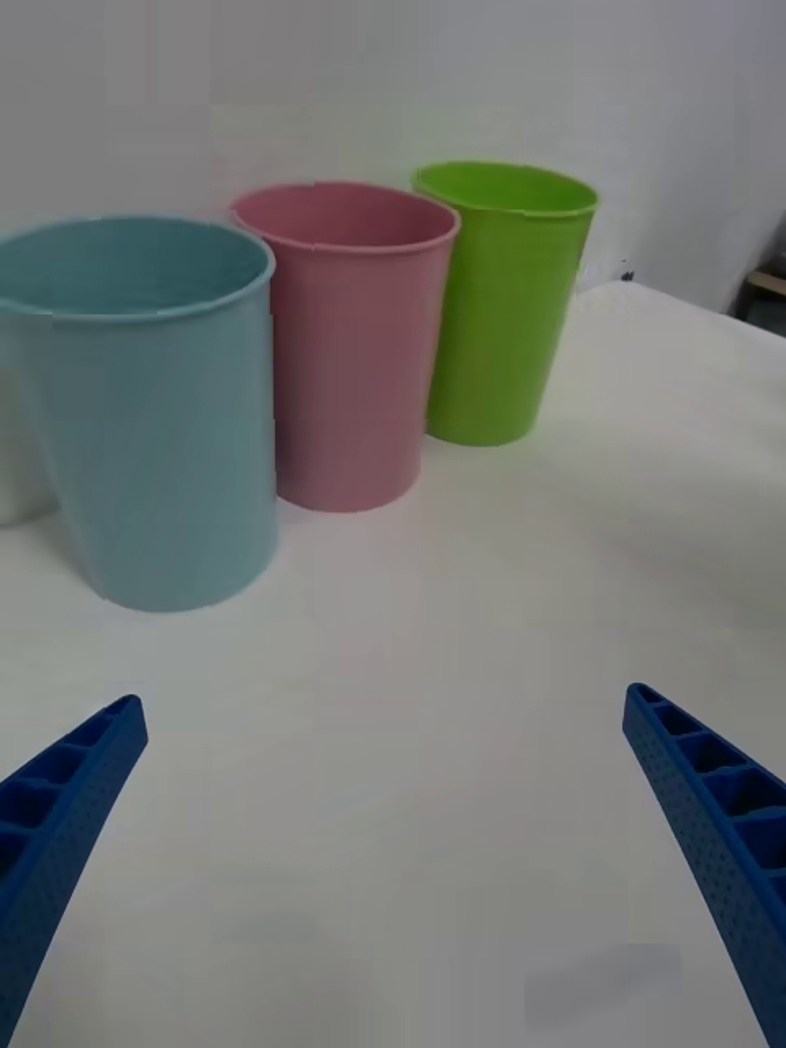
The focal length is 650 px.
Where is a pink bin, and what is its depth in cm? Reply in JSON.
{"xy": [356, 297], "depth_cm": 42.1}
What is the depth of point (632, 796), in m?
0.37
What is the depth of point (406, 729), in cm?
39.8
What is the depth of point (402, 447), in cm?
53.7
